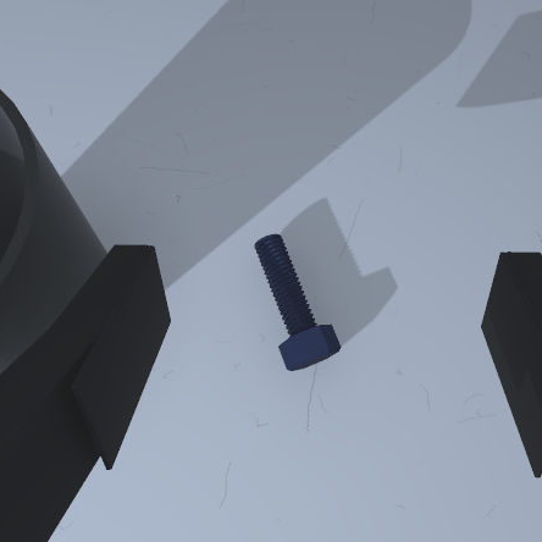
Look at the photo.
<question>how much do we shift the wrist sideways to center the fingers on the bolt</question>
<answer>Left by 1.2 centimeters.</answer>
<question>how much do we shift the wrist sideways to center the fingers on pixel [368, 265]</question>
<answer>Right by 1.6 centimeters.</answer>
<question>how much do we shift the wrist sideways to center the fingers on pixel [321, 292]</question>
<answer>Left by 0.3 centimeters.</answer>
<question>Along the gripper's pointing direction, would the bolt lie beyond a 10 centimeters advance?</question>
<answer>Nope.</answer>
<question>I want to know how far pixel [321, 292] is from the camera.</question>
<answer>19.7 centimeters.</answer>
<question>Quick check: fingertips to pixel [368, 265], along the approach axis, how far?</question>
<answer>7.2 centimeters.</answer>
